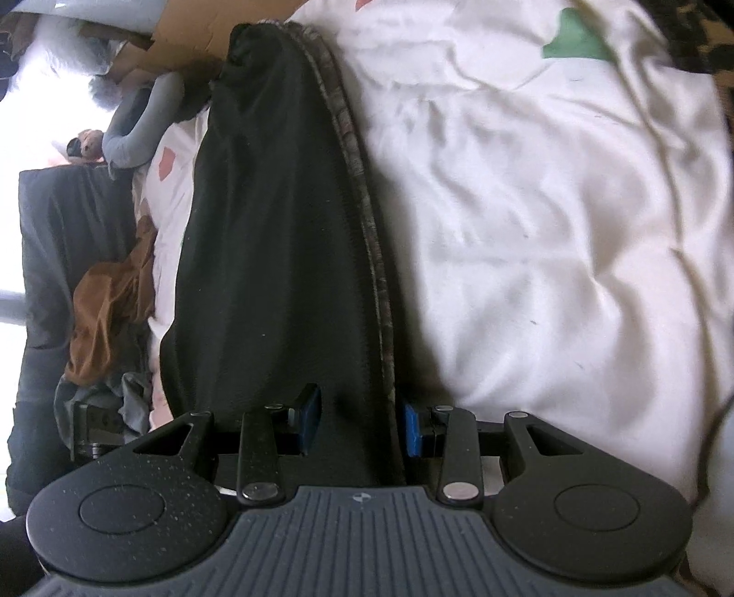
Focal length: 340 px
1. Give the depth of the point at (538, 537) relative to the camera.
42 mm.
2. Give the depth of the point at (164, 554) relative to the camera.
37 mm.
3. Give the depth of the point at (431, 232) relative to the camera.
142 mm.
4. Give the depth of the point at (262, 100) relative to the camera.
243 mm.
